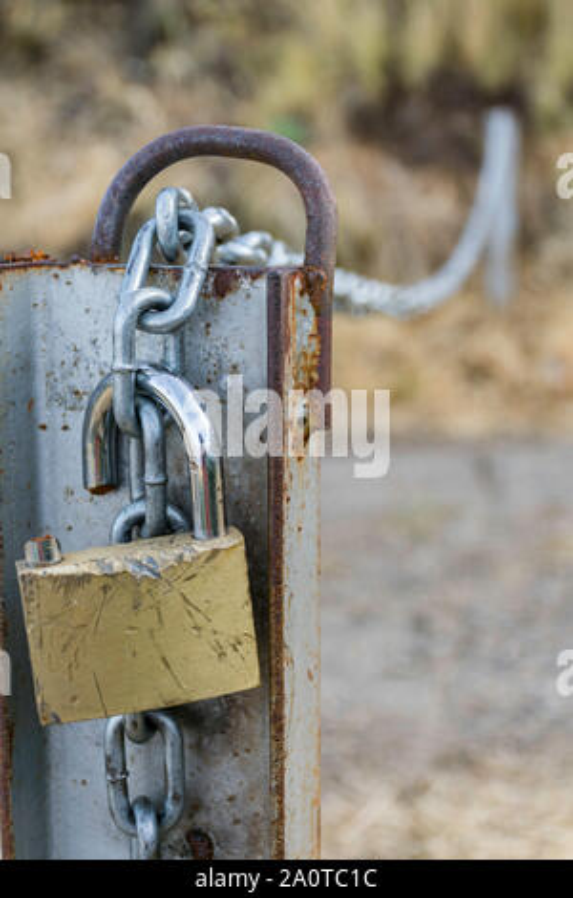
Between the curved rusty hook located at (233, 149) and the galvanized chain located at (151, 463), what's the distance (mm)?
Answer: 78
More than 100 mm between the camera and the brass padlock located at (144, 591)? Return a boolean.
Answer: true
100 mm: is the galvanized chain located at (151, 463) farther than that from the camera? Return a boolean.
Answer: true
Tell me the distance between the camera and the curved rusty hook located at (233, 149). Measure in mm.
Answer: 341
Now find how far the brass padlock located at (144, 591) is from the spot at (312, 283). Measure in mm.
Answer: 77
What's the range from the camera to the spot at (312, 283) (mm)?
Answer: 326
